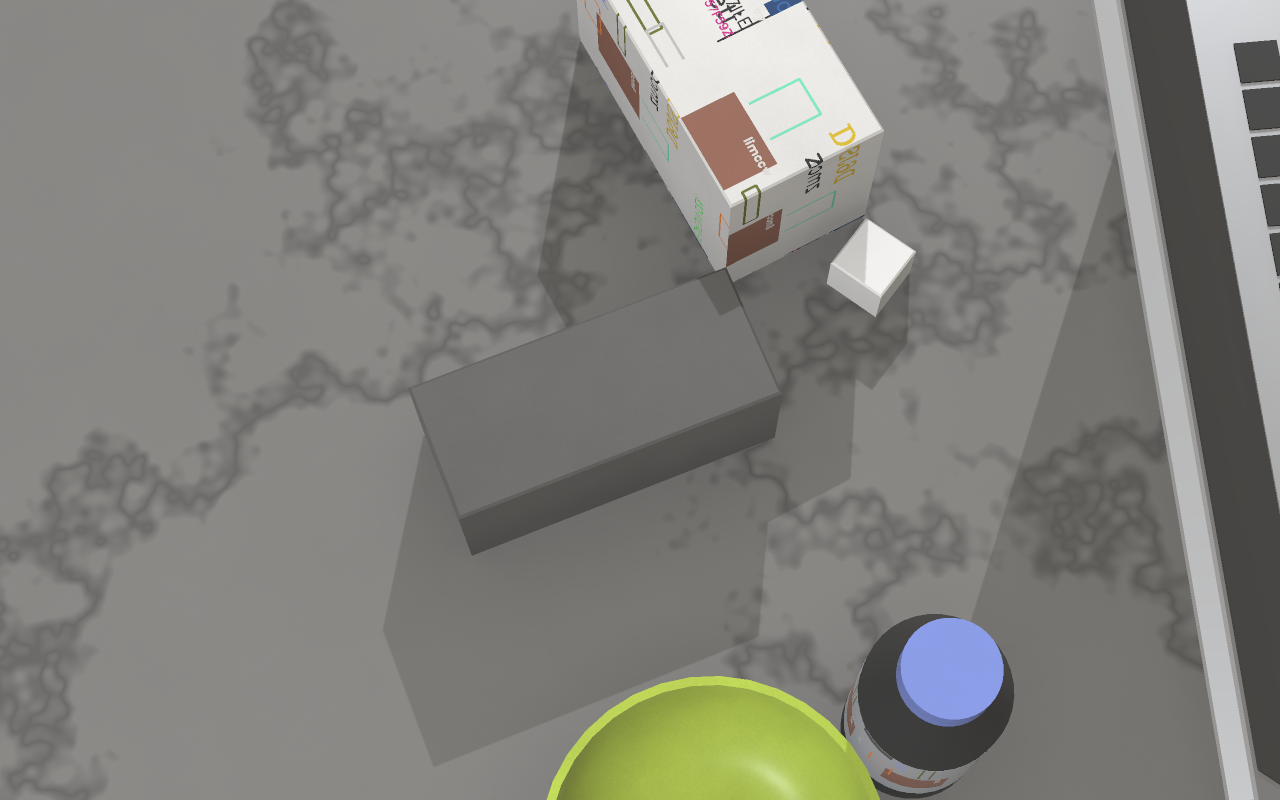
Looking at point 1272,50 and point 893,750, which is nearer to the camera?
point 893,750

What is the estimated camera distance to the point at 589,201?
0.802 meters

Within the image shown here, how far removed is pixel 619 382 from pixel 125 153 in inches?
8.69

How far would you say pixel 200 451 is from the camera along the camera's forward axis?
77.4 centimetres

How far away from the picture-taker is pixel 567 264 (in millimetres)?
794

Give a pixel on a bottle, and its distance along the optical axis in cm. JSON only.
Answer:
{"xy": [927, 704], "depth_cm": 63.0}

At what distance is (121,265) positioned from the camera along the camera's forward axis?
2.610ft

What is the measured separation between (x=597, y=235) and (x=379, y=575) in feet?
0.486

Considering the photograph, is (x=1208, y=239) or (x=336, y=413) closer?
(x=1208, y=239)

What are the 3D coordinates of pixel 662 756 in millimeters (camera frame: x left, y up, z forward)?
(-8, -120, 732)

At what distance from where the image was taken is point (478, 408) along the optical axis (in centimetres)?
72.2

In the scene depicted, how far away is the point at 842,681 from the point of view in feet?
2.451

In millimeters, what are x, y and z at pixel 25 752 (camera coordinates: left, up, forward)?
(210, -120, 742)

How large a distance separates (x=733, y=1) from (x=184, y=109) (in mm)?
217

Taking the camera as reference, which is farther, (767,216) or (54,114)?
(54,114)

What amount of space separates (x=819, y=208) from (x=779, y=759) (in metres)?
0.192

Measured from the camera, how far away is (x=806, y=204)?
75.4 centimetres

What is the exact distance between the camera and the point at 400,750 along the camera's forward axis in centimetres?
74.1
